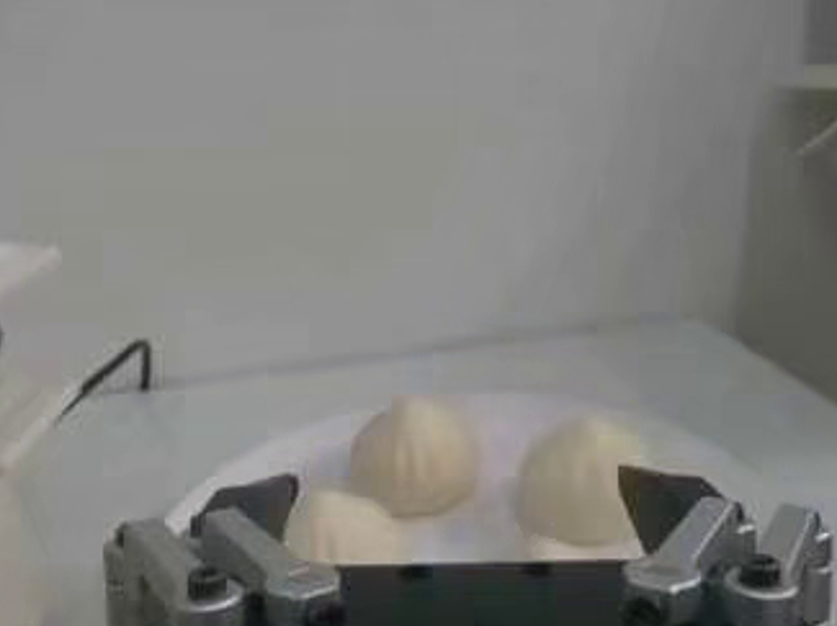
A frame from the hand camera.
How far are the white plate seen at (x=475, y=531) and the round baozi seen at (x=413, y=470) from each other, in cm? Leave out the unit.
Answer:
5.0
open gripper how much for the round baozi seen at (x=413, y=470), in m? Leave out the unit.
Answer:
0.076
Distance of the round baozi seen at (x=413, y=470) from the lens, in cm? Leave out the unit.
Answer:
48.8
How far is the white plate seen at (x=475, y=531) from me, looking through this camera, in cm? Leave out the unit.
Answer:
47.0
